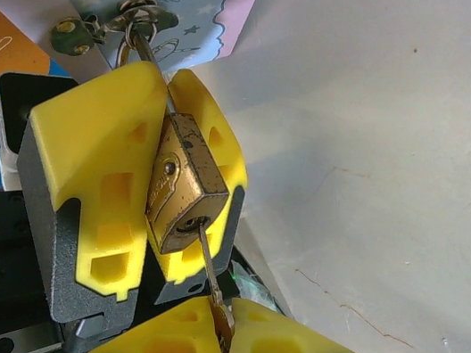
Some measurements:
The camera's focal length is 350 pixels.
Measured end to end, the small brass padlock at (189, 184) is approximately 3.0 centimeters.
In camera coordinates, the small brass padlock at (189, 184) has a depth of 8.1 centimeters.
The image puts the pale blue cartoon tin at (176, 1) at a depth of 10.9 centimeters.
